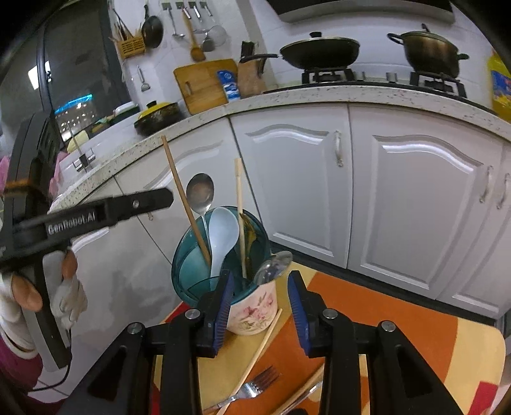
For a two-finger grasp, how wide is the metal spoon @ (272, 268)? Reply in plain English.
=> The breadth of the metal spoon @ (272, 268) is about 0.017m.
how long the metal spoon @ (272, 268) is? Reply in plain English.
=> Judging from the image, the metal spoon @ (272, 268) is about 0.043m long.
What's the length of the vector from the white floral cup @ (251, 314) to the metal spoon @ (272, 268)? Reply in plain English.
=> The direct distance between the white floral cup @ (251, 314) and the metal spoon @ (272, 268) works out to 0.074m.
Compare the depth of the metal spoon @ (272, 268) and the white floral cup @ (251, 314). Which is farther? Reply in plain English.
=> Of the metal spoon @ (272, 268) and the white floral cup @ (251, 314), the more remote from the camera is the white floral cup.
